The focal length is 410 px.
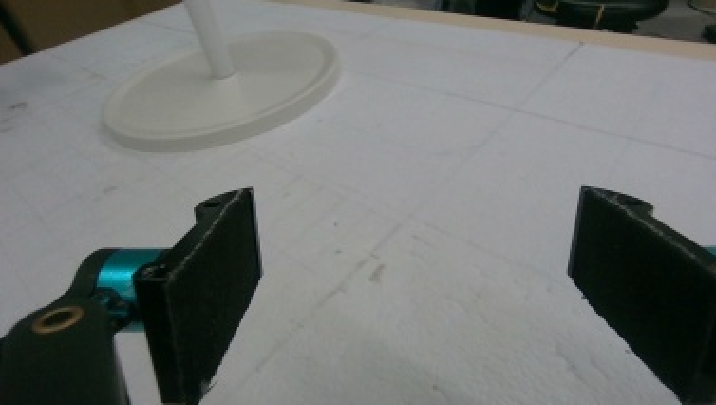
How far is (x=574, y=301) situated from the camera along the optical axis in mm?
167

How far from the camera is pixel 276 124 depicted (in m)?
0.311

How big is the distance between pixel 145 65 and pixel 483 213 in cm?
42.2

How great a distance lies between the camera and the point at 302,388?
0.158 m

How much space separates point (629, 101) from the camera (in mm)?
268

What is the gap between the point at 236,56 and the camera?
0.408 metres

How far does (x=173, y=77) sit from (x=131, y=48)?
0.601 ft

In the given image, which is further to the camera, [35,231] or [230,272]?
[35,231]

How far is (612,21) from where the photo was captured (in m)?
0.961

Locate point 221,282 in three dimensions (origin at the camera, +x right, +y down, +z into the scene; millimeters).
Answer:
(-27, 16, 83)

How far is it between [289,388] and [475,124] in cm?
19.9

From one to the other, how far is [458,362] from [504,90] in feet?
0.715

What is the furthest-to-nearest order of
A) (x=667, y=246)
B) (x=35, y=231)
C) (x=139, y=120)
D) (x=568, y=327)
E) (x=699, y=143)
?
(x=139, y=120) → (x=35, y=231) → (x=699, y=143) → (x=568, y=327) → (x=667, y=246)

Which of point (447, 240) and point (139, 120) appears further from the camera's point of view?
point (139, 120)

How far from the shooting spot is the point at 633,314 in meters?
0.078

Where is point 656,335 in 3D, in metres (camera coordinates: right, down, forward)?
(0.054, 0.024, 0.072)

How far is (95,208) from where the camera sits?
0.267 meters

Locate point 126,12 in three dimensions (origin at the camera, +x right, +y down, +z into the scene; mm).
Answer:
(-952, -782, 1705)

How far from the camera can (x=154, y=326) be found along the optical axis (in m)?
0.067

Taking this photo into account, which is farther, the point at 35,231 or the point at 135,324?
the point at 35,231

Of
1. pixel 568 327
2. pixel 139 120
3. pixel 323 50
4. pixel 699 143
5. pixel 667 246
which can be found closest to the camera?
pixel 667 246

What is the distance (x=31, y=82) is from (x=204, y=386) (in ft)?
1.801

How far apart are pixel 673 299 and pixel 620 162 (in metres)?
0.186
